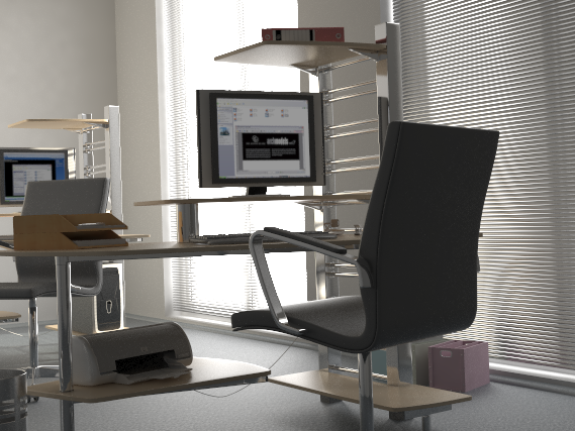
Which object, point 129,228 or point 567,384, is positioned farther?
point 129,228

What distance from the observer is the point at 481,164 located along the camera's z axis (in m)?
2.53

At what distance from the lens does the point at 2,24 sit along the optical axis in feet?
24.1

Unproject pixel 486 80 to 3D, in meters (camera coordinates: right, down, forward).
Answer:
(0.97, -0.66, 4.30)

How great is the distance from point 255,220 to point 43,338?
1735 mm

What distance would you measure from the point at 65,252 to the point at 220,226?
401 cm

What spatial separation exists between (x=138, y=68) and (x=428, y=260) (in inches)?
215

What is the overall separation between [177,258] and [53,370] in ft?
8.93

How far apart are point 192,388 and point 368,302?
978mm

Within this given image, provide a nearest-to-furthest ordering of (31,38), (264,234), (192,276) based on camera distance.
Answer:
(264,234) < (192,276) < (31,38)

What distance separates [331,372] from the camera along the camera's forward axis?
3847 millimetres

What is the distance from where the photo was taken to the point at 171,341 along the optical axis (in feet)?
10.6

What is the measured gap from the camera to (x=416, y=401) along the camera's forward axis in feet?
10.5

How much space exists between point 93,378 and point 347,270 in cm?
243

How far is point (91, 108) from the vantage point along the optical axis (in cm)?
773

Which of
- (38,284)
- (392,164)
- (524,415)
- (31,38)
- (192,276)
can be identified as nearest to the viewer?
(392,164)

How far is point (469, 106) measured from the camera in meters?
4.40

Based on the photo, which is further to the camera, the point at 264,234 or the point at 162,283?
the point at 162,283

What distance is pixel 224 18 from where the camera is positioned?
6445 mm

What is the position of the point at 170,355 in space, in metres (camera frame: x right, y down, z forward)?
(-0.42, 0.50, 3.26)

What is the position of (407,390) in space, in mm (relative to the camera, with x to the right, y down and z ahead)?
(457, 664, 3396)

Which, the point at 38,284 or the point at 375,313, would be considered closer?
the point at 375,313

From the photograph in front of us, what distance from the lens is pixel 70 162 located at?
5930 mm
